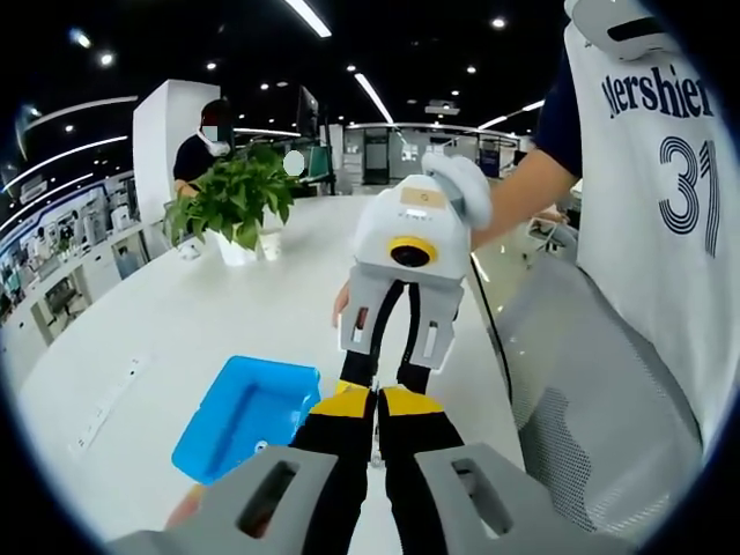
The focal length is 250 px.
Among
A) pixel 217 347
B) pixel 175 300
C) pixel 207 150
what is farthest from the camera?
pixel 207 150

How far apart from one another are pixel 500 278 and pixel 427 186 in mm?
2443

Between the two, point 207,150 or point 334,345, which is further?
point 207,150

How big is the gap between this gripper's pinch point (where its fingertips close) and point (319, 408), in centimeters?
3.8

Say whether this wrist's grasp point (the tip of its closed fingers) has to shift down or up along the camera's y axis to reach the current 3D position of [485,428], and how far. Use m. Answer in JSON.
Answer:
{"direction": "down", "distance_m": 0.113}

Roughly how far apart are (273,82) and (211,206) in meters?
4.058

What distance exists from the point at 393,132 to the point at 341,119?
1.300 metres

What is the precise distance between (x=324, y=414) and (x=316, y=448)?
2.3 centimetres

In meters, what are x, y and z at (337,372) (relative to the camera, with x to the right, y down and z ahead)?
(-0.050, 0.127, 0.313)

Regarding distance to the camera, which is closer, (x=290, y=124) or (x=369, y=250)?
(x=369, y=250)

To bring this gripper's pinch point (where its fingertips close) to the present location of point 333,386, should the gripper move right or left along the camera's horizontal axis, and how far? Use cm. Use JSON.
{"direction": "left", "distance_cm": 5.6}

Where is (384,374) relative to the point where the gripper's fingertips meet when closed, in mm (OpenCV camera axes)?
(10, 68, 196)

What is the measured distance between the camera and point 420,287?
18.0 centimetres

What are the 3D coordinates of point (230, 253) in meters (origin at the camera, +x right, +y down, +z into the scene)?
(-0.418, -0.075, 0.622)

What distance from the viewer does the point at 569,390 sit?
200mm

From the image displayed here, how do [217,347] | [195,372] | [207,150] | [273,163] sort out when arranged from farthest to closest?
[207,150] > [273,163] > [217,347] > [195,372]

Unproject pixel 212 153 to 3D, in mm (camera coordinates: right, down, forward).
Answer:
(-953, -745, 1062)

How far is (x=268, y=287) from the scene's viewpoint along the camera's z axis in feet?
1.729

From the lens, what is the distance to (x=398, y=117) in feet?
16.297

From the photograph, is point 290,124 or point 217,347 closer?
point 217,347

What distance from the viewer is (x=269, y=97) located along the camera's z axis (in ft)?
10.864

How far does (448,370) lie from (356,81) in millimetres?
4721

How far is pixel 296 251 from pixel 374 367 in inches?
24.71

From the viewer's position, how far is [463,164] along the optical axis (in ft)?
0.452

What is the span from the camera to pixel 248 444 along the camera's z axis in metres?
0.201

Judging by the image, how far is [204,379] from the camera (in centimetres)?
27.7

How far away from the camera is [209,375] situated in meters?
0.287
